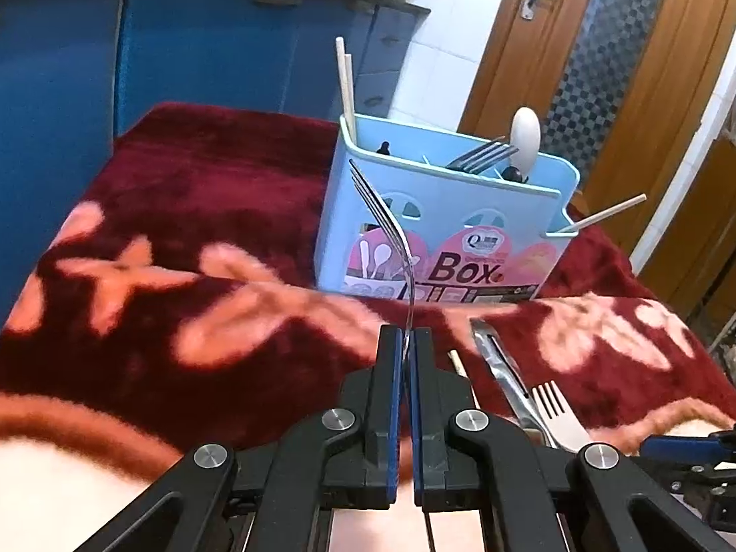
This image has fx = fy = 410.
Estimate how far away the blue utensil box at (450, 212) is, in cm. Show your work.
True span ≈ 12.3 cm
Edges: (435, 301), (465, 134)
Apparent span = √((465 - 435)² + (301 - 134)²) = 170 px
Distance from the camera = focal length · true span / apparent span = 410 · 12.3 / 170 = 29.7 cm
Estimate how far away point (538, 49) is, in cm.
136.9
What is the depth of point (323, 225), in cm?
28.6
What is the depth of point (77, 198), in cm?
48.3
